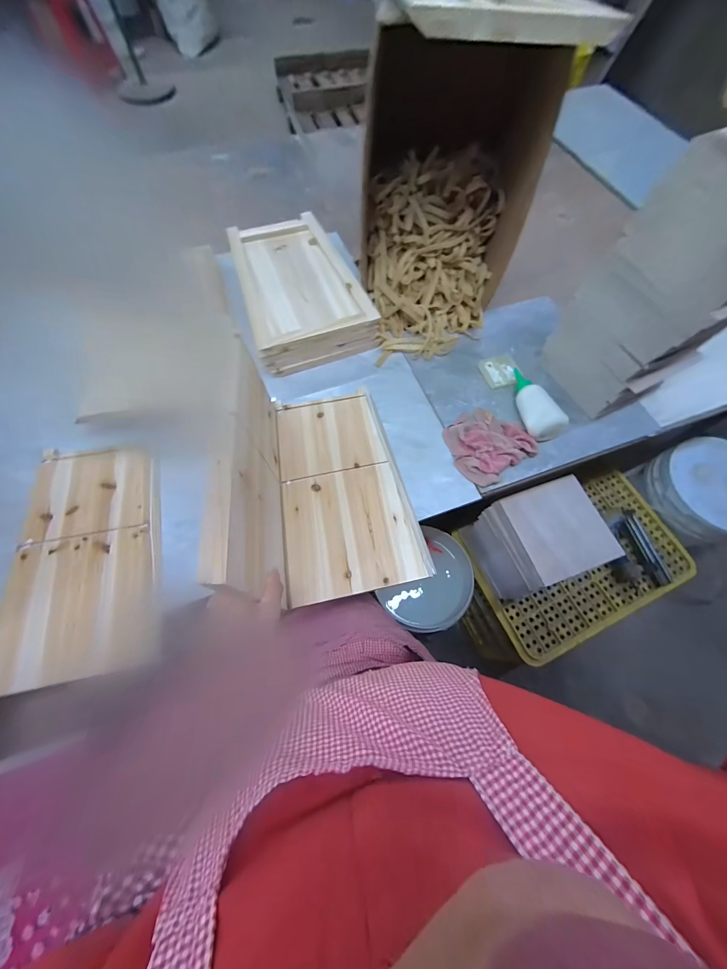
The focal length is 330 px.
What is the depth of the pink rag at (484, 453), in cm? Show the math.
Endpoints: (457, 470), (520, 425)
Physical size ≈ 13.9 cm
Size in the image = sqrt((520 - 457)^2 + (470 - 425)^2) = 77 px
Depth = focal length * physical size / size in the image = 330 * 13.9 / 77 = 59.6 cm
